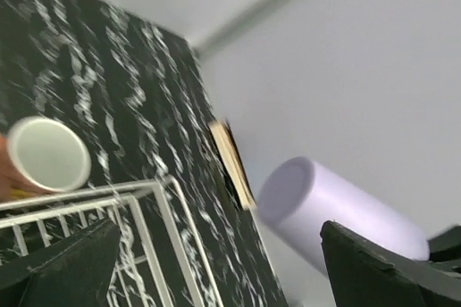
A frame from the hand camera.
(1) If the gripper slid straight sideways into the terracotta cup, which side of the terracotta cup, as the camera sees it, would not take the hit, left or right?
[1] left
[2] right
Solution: [1]
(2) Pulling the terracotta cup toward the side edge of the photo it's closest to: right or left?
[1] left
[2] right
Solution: [1]
